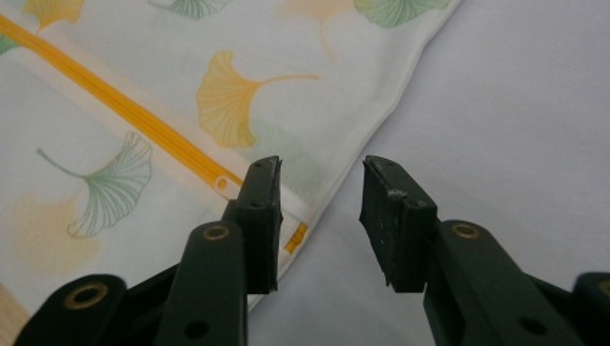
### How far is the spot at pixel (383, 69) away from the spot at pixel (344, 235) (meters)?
About 0.089 m.

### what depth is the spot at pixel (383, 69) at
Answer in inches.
About 6.4 in.

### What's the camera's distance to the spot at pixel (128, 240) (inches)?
About 5.5 in.

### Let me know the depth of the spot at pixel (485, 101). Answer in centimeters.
About 15.2 cm.

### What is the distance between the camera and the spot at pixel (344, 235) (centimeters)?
About 13.2 cm.

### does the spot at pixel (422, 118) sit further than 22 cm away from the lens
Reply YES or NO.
NO.

